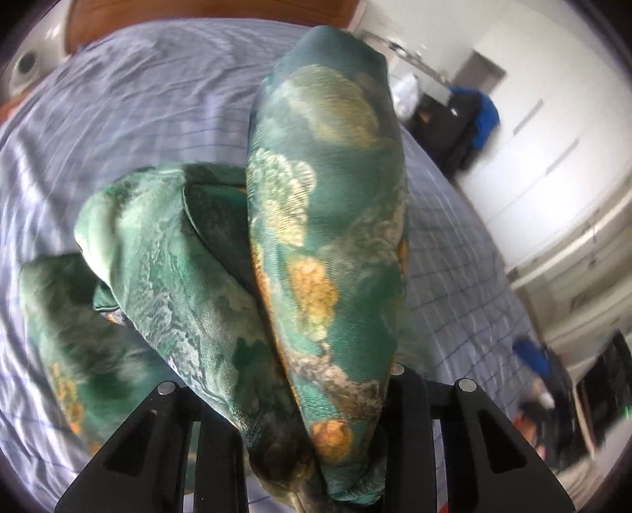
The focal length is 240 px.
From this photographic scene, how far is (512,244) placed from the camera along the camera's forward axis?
5.490 feet

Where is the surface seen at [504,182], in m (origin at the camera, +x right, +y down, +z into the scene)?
(1.686, -0.704, 1.589)

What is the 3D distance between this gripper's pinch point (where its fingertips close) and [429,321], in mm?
252

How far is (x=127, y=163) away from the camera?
285 mm

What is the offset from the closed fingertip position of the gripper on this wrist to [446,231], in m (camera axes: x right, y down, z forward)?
(0.306, -0.106, 0.370)

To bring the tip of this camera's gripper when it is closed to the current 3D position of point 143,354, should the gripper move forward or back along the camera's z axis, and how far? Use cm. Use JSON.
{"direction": "forward", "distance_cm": 3.1}

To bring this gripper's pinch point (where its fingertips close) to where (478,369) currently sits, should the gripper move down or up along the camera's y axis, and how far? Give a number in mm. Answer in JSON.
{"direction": "down", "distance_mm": 143}

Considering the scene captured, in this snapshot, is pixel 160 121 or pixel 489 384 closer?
pixel 489 384

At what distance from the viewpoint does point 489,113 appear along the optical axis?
1135mm

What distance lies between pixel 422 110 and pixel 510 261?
1.548m

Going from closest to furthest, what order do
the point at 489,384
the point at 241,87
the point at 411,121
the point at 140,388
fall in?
the point at 140,388
the point at 489,384
the point at 241,87
the point at 411,121

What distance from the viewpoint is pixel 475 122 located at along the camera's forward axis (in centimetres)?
123.8

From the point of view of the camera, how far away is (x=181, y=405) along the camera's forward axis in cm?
6.3

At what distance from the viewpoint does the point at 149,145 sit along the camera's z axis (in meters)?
0.319

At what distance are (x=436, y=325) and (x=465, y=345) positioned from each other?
0.266ft

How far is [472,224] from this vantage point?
584mm

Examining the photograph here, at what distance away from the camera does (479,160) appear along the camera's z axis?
172.5 cm

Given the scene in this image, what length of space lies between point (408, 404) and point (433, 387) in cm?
1.9

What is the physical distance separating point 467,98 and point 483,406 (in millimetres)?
1822

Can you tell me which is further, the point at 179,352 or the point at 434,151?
the point at 434,151

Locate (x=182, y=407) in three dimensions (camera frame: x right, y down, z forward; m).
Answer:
(-0.044, 0.049, 0.062)

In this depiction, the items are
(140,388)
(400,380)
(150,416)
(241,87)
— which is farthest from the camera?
(241,87)

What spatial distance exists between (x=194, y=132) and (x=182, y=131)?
2.4 cm

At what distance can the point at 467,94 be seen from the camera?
1.093 metres

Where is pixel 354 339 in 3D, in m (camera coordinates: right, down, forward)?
(0.009, 0.017, 0.052)

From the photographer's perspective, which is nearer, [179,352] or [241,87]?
[179,352]

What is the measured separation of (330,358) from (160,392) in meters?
0.061
